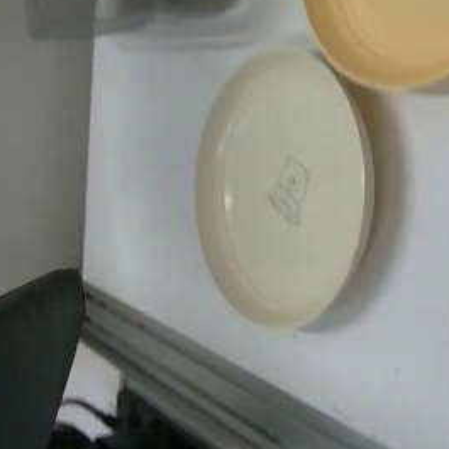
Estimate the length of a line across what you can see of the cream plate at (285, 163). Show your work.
Real size ≈ 20.3 cm
Opposite edges: (283, 48), (283, 326)
Apparent size = 326 - 48 = 278 px
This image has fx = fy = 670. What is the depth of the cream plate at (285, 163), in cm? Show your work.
Distance = focal length × real size / apparent size = 670 × 20.3 / 278 = 48.9 cm
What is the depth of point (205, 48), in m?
0.580
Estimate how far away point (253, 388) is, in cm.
52.5
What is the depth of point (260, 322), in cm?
49.3
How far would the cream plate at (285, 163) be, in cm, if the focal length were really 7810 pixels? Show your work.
Distance = focal length × real size / apparent size = 7810 × 20.3 / 278 = 570.3 cm
